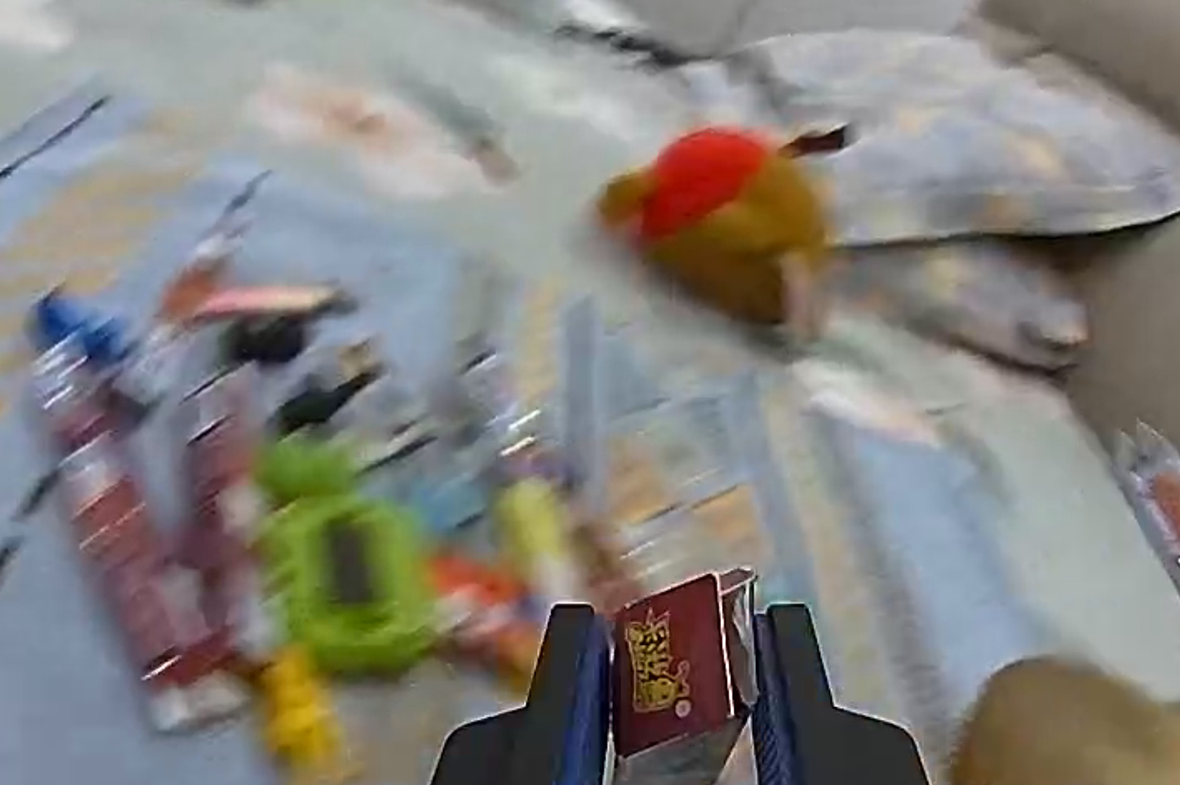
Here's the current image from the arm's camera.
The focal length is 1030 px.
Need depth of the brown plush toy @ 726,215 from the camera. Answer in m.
0.754 metres.
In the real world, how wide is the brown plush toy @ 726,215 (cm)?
18.0 centimetres.
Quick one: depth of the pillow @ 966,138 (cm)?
105.6 centimetres.
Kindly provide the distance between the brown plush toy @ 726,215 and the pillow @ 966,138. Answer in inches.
17.0 inches.
